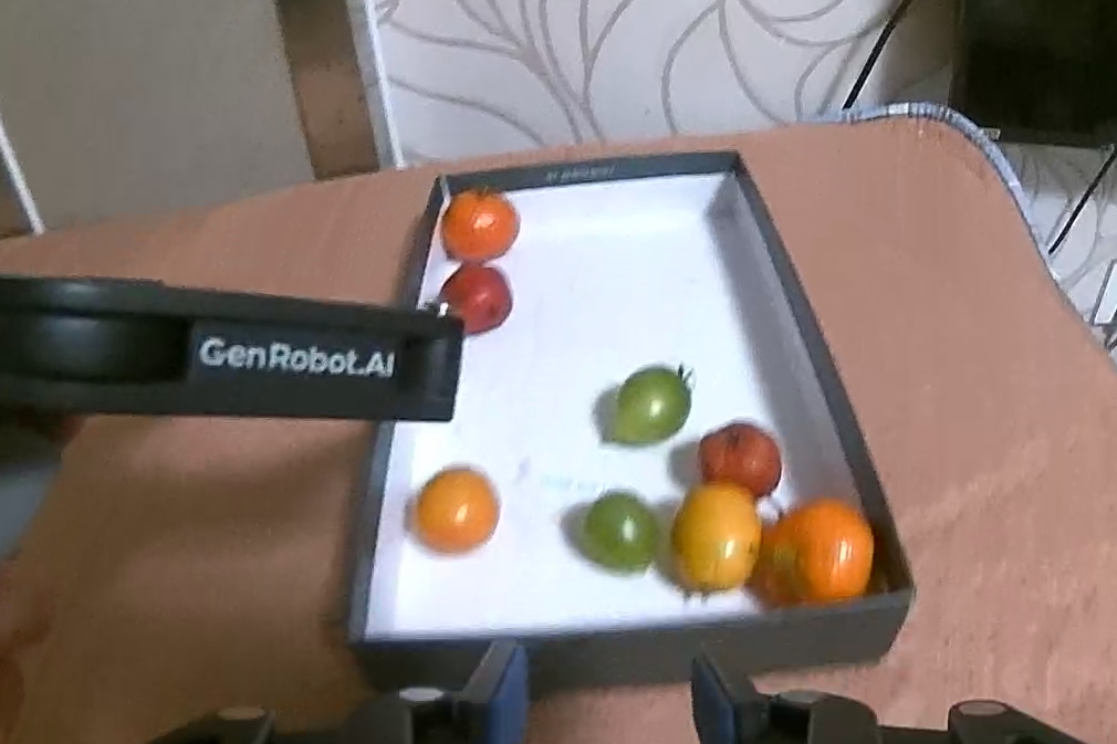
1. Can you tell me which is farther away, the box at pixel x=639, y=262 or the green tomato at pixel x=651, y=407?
box
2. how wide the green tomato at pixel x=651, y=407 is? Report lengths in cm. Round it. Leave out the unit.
3
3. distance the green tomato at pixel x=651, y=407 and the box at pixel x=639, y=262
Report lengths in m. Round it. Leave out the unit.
0.14
